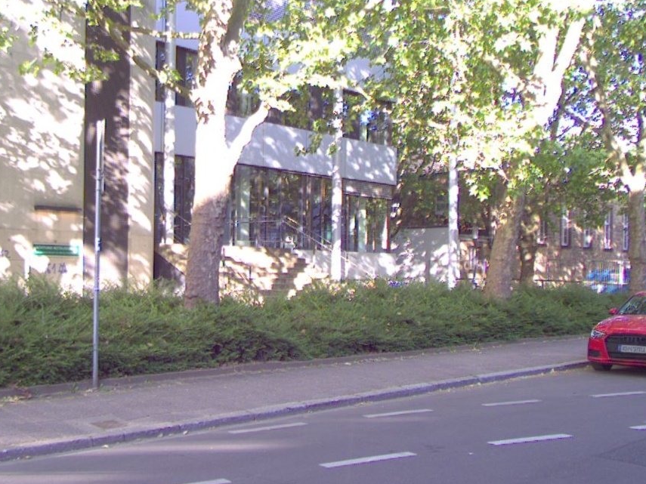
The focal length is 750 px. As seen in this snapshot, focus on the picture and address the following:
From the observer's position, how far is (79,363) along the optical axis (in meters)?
8.94

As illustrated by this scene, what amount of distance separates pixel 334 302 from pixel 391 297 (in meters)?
1.88

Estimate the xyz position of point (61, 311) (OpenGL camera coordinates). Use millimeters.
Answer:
(-3495, -895, -9633)

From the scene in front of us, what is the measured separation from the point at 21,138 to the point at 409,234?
2861cm

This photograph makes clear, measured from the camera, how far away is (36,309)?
972 cm

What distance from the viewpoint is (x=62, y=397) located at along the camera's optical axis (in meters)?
8.24

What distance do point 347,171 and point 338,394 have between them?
79.2 ft

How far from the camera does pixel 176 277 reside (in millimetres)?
12790

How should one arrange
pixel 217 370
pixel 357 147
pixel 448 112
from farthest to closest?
pixel 357 147, pixel 448 112, pixel 217 370

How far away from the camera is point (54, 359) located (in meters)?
8.69

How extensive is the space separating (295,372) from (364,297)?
474 centimetres

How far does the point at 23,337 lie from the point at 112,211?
9.95 m

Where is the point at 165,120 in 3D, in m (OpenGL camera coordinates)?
(-4.51, 3.36, -21.14)

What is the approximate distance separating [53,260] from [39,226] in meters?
0.85

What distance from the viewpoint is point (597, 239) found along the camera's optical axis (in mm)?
58791

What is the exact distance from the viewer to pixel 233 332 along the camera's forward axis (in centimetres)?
1087

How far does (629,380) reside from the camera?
12250 mm

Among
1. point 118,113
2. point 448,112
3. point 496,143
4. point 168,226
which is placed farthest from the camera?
point 168,226

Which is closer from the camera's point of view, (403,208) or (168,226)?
(168,226)

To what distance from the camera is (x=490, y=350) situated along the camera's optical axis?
15.0m

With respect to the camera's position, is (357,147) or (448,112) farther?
(357,147)

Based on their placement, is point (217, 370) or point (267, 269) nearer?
point (217, 370)

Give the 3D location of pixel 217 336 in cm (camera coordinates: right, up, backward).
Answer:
(-152, -130, -1063)
